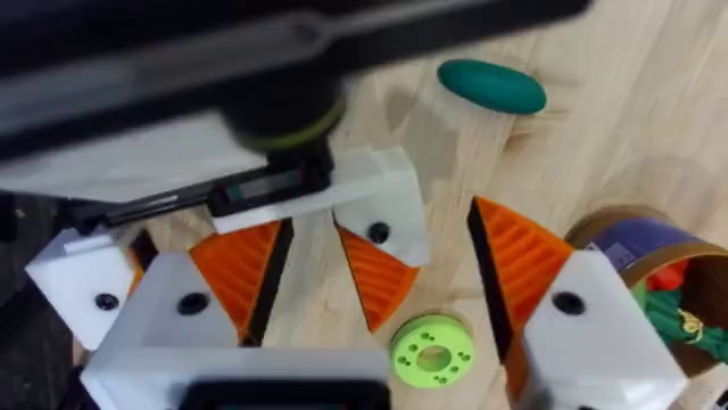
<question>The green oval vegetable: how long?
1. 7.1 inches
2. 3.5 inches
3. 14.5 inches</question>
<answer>2</answer>
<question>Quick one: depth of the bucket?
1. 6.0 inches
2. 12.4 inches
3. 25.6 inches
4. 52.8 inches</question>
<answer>2</answer>
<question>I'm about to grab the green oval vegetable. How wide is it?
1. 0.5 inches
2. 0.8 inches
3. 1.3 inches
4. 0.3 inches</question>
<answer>3</answer>
